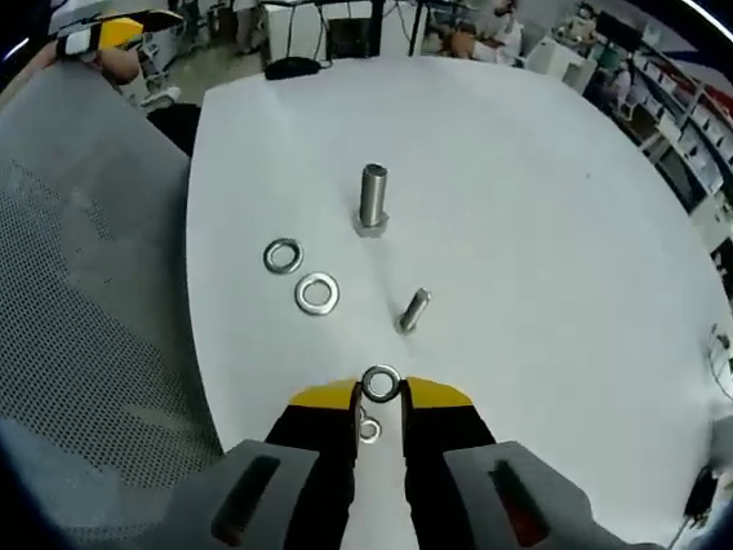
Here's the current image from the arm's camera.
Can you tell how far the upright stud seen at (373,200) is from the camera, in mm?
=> 215 millimeters.
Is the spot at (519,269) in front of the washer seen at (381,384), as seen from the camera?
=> Nope.
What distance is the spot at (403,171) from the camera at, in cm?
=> 29.4 centimeters.
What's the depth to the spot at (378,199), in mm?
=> 215 millimeters.
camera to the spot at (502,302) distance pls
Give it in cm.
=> 22.6 centimeters.
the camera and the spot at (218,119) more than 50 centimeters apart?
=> Nope.
